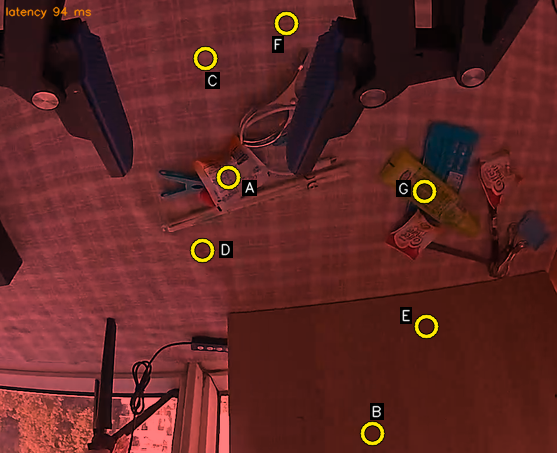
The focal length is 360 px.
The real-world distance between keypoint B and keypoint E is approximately 6.4 inches.
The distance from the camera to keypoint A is 13.2 inches.
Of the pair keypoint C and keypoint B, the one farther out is keypoint B.
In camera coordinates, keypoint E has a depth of 17.4 inches.
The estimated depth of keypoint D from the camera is 16.0 inches.
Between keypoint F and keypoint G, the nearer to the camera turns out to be keypoint F.
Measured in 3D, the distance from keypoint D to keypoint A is 4.4 inches.
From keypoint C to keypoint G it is 10.4 inches.
